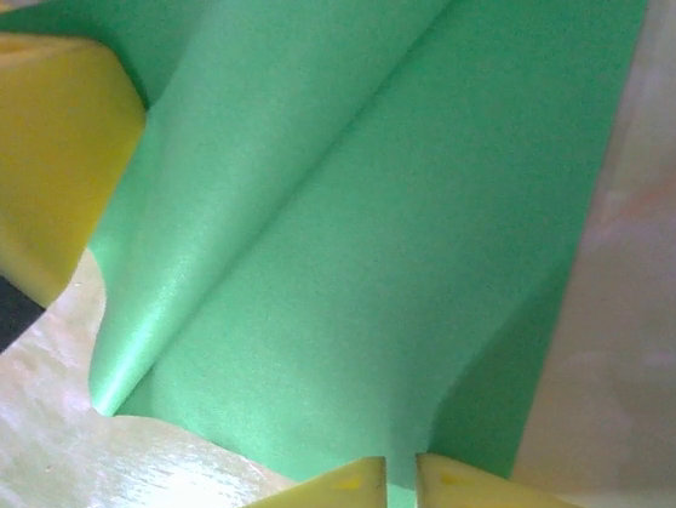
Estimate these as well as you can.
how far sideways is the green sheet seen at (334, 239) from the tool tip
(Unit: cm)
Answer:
Probably 1.1 cm left.
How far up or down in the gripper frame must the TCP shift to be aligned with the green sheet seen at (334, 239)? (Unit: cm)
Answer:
It's 4.6 cm up.
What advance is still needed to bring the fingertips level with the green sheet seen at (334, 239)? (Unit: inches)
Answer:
0.4 in along the approach axis.
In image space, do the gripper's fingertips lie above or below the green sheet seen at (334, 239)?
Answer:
In the 2D image, the gripper's fingertips are below the green sheet seen at (334, 239).
